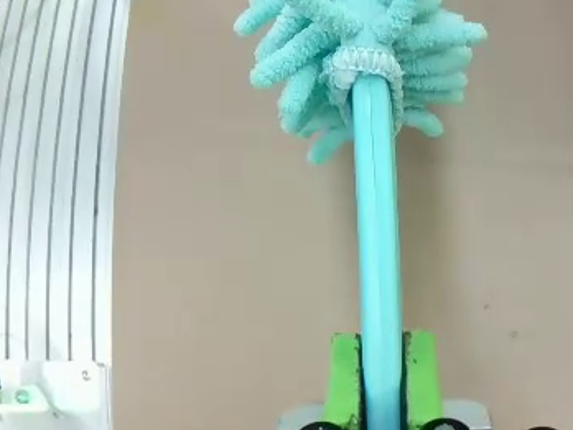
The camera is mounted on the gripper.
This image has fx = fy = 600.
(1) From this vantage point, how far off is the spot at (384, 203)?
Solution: In this image, the depth of the spot at (384, 203) is roughly 5.4 in.
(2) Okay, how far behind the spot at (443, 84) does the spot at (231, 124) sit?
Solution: The extra depth of the spot at (231, 124) over the spot at (443, 84) is 11.5 in.
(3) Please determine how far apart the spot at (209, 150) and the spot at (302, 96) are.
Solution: The Euclidean distance from the spot at (209, 150) to the spot at (302, 96) measures 11.9 in.
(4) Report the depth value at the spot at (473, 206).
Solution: From where the picture was taken, the spot at (473, 206) is about 15.7 in away.
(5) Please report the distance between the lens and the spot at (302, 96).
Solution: The estimated depth of the spot at (302, 96) from the camera is 6.4 in.
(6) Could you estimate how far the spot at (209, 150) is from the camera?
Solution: The spot at (209, 150) has a depth from the camera of 18.0 in.
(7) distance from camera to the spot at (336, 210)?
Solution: The camera is separated from the spot at (336, 210) by 16.7 in.
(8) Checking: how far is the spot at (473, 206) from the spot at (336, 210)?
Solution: From the spot at (473, 206) to the spot at (336, 210) it is 3.8 in.
